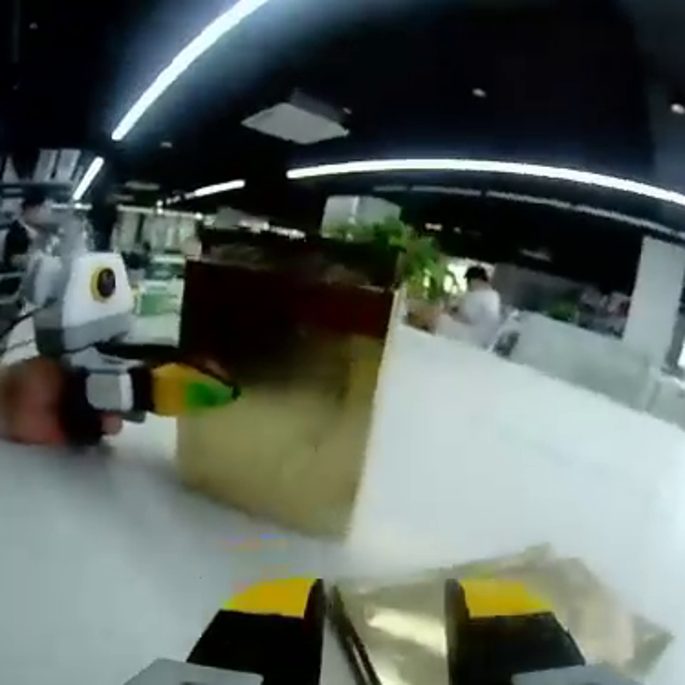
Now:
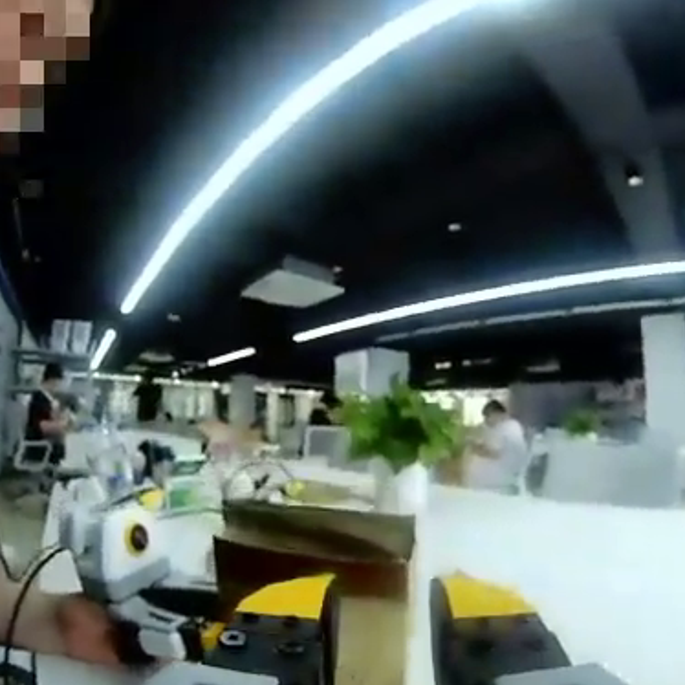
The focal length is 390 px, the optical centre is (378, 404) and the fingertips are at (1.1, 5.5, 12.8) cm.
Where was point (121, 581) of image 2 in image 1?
[80, 328]
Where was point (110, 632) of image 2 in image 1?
[59, 396]
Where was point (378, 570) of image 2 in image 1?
[359, 300]
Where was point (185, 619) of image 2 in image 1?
[138, 362]
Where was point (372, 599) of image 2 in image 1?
[345, 339]
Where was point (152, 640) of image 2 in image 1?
[101, 386]
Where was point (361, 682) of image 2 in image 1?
[318, 447]
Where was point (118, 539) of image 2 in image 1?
[84, 281]
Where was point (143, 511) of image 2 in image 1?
[115, 259]
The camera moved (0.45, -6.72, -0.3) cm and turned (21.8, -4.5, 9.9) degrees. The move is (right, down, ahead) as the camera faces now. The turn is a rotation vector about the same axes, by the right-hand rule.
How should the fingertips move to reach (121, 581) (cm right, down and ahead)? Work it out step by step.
Same point in image 1: (80, 328)
Lens distortion: too large to triangulate
Depth by eye ≈ 21.9 cm
Right of the camera ≈ -19.0 cm
Down from the camera ≈ 13.1 cm
From the fingertips = (right, down, depth) − fingertips = (-19.0, 13.1, 21.9) − (1.1, 5.5, 12.8) = (-20.1, 7.6, 9.1) cm
Between the fingers? no
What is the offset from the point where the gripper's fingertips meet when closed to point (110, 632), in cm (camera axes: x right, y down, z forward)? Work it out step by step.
Same point in image 1: (59, 396)
Lens distortion: too large to triangulate
Depth by eye ≈ 20.5 cm
Right of the camera ≈ -20.4 cm
Down from the camera ≈ 17.5 cm
From the fingertips = (right, down, depth) − fingertips = (-20.4, 17.5, 20.5) − (1.1, 5.5, 12.8) = (-21.5, 12.0, 7.7) cm
Between the fingers? no
